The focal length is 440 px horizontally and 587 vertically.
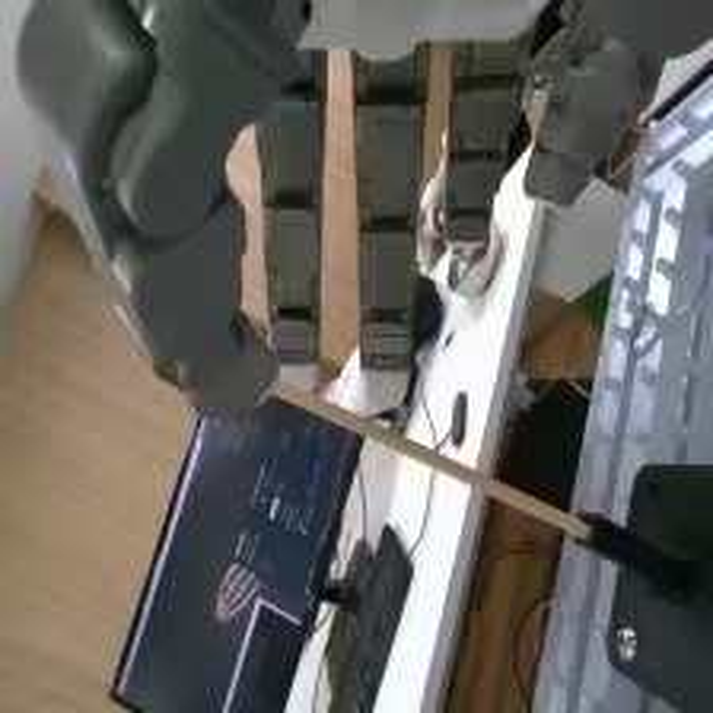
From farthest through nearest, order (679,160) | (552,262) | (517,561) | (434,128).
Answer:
(434,128) → (517,561) → (552,262) → (679,160)

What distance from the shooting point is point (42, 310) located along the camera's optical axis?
95.94 inches

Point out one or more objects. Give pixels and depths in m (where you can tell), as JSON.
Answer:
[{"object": "black holder", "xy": [638, 549], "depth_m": 0.167}, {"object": "wooden chopstick", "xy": [428, 459]}]

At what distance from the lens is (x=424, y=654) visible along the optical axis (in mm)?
529

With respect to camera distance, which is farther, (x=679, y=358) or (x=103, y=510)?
(x=103, y=510)

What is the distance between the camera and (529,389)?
100.8cm

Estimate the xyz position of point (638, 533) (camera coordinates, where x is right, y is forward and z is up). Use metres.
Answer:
(0.126, 0.196, -0.061)

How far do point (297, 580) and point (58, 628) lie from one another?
2184mm

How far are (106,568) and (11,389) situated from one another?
0.906m

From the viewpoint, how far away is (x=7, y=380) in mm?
2375

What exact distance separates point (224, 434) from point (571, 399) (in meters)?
0.700

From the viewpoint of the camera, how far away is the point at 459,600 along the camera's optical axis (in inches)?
20.78

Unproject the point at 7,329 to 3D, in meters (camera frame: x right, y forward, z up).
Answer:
(-1.957, 2.397, 0.106)

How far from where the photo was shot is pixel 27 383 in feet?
7.835

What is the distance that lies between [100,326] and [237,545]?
82.43 inches

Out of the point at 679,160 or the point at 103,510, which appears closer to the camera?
the point at 679,160

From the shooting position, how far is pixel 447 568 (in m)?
0.543

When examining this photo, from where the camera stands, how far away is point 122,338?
98.65 inches
